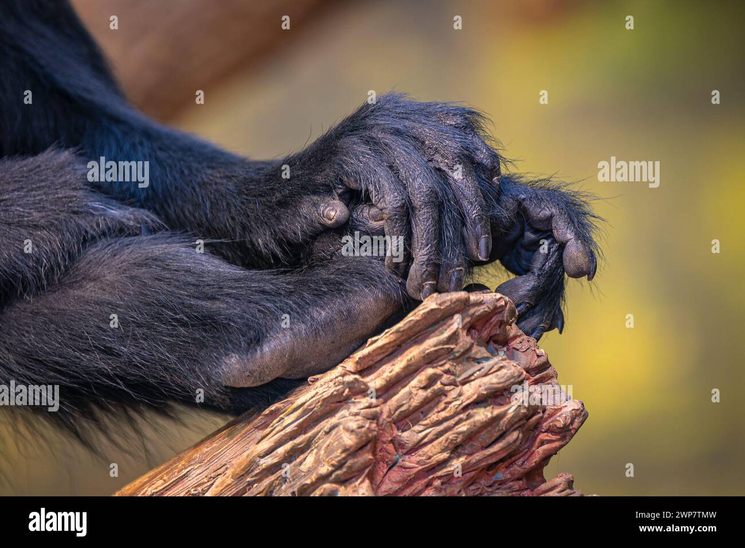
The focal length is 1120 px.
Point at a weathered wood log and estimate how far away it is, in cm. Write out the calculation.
Pixel: (399, 419)
Opposite edges: (116, 493), (556, 381)
Size in the image = sqrt((556 - 116)^2 + (493 - 381)^2) = 454 px
Real size ≈ 22.0 cm
Depth = focal length * real size / size in the image = 1120 * 22.0 / 454 = 54.3 cm
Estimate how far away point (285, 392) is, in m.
0.583
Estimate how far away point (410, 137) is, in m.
0.595
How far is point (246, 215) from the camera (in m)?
0.645
